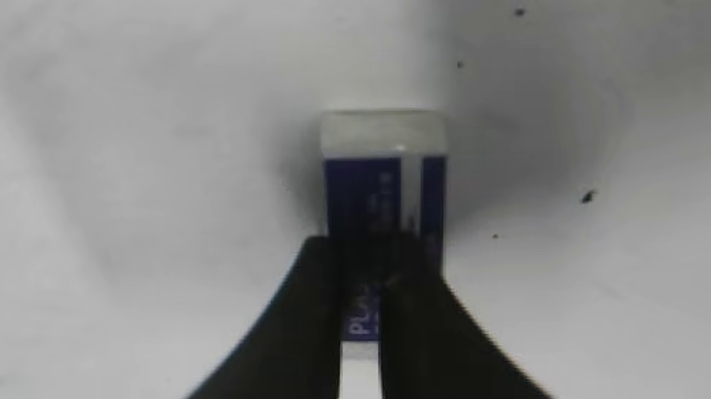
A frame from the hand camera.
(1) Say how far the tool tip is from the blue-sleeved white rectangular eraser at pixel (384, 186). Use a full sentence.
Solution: Measured at the fingertips, my distance to the blue-sleeved white rectangular eraser at pixel (384, 186) is 2.2 cm.
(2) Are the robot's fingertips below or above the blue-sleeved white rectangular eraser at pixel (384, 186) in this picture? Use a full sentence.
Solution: In the picture, the robot's fingertips are below the blue-sleeved white rectangular eraser at pixel (384, 186).
